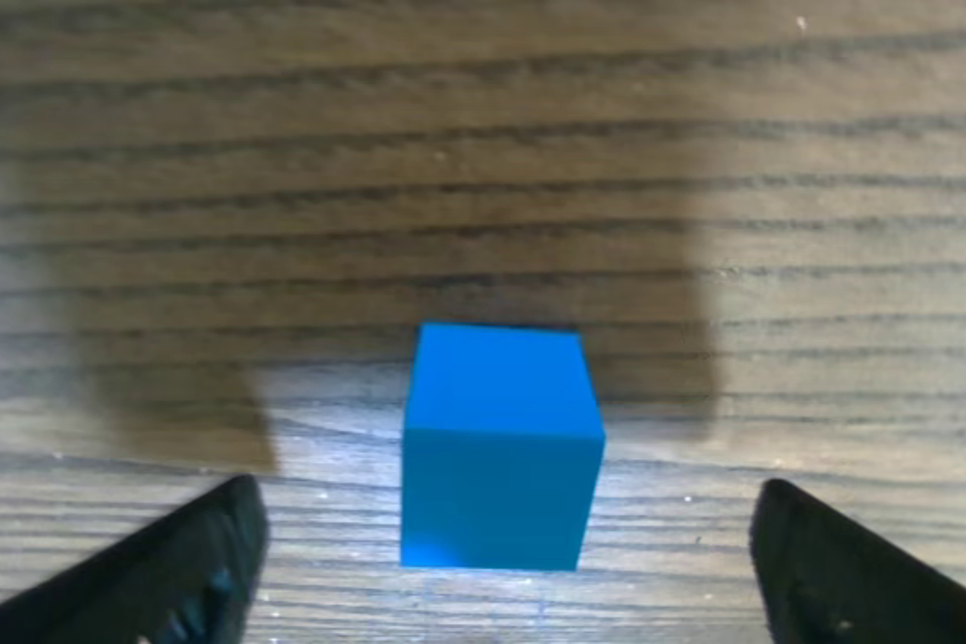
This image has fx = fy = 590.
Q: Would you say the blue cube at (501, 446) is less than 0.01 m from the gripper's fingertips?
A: no
